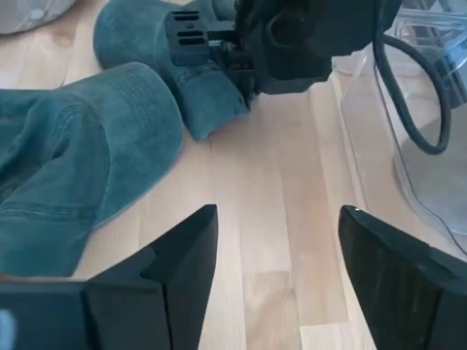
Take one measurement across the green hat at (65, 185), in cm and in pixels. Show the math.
True size ≈ 15.7 cm
Edges: (48, 90), (78, 257)
Size in the image = √((78 − 48)² + (257 − 90)²) = 170 px
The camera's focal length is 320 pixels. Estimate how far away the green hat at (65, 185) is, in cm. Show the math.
Depth = focal length × true size ÷ size in the image = 320 × 15.7 ÷ 170 = 29.6 cm
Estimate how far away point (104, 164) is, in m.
0.273
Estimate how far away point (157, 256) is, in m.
0.070
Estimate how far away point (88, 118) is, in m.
0.282
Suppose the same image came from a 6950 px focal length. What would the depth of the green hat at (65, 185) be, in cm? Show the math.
Depth = focal length × true size ÷ size in the image = 6950 × 15.7 ÷ 170 = 641.9 cm
